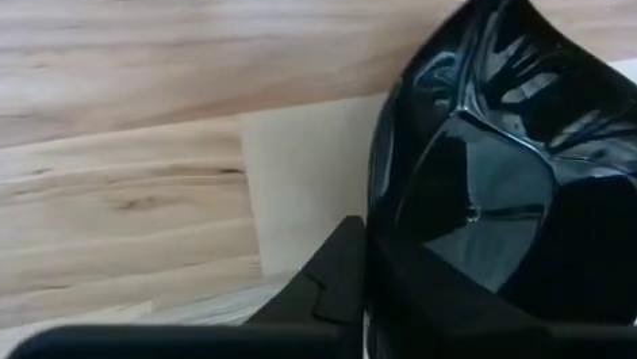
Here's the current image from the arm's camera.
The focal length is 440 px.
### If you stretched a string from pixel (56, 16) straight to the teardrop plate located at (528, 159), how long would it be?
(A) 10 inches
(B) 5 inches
B

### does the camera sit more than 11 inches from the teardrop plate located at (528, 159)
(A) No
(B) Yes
A

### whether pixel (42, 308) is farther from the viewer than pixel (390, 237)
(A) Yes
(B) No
A

